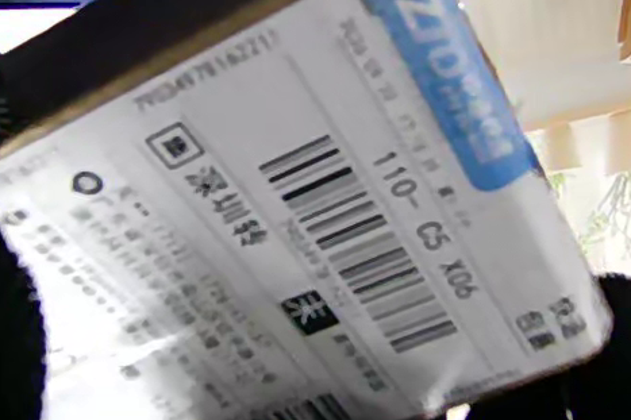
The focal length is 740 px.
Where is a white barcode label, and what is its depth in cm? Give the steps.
Location: (310, 174)
Opposite edges: (333, 267), (391, 226)
Apparent span = sqrt((391 - 333)^2 + (267 - 226)^2) = 71 px
Real span ≈ 1.0 cm
Depth = focal length * real span / apparent span = 740 * 1.0 / 71 = 10.4 cm
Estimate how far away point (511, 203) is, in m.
0.098
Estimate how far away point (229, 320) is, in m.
0.109
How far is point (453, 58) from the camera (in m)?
0.090
